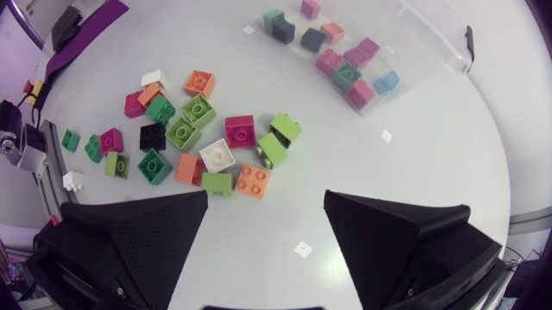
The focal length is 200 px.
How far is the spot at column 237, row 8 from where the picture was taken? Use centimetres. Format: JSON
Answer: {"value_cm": 31.6}
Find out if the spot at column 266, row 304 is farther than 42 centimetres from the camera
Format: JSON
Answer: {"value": false}
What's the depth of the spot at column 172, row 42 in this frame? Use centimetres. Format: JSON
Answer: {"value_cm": 28.6}
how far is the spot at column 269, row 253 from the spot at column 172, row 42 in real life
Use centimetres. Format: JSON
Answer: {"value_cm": 36.4}
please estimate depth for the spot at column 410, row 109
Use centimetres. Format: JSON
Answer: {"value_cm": 26.8}
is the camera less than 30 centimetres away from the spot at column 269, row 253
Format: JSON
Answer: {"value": true}
